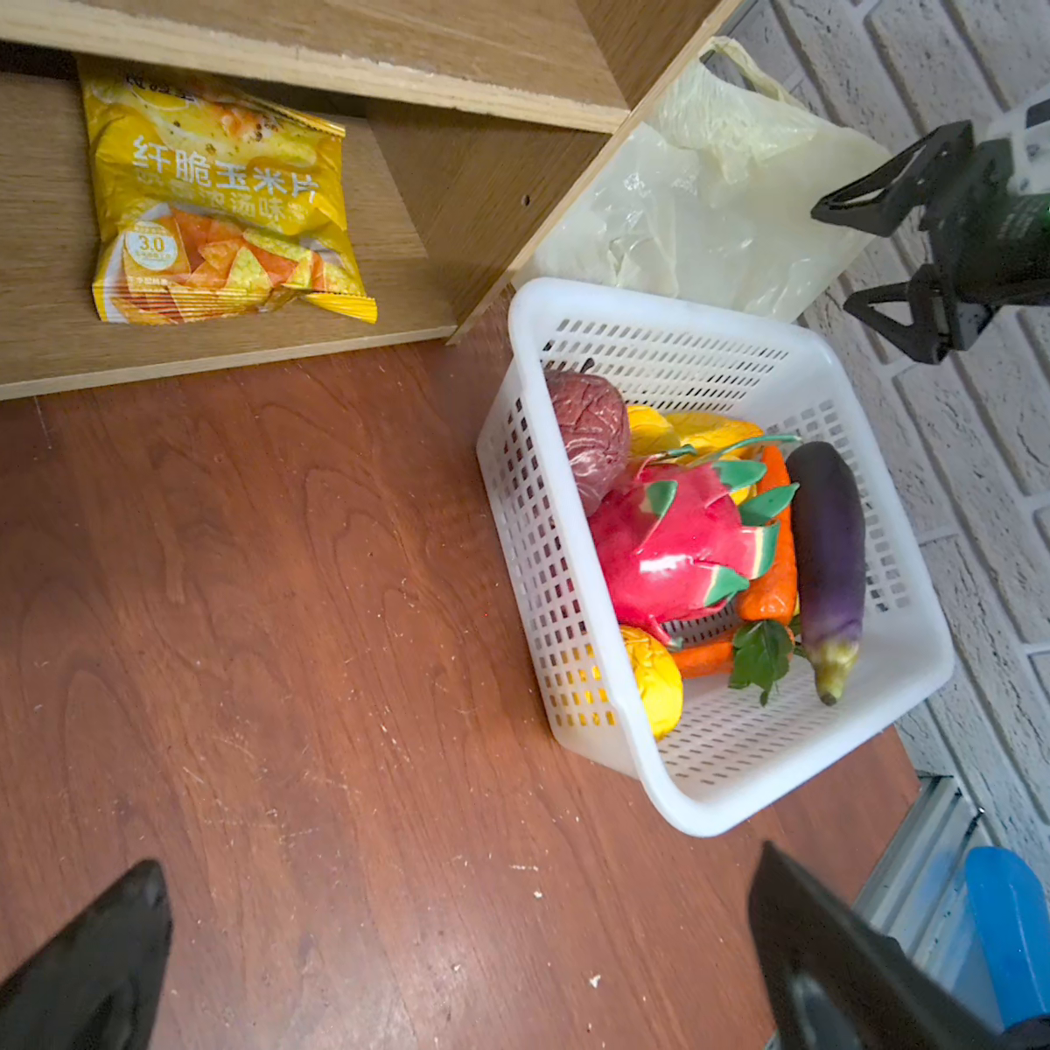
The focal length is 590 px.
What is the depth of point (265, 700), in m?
0.280
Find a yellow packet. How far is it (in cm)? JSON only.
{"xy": [218, 169], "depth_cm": 30.5}
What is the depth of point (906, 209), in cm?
37.1
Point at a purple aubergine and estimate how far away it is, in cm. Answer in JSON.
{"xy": [824, 505], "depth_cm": 43.5}
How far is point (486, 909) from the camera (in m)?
0.306
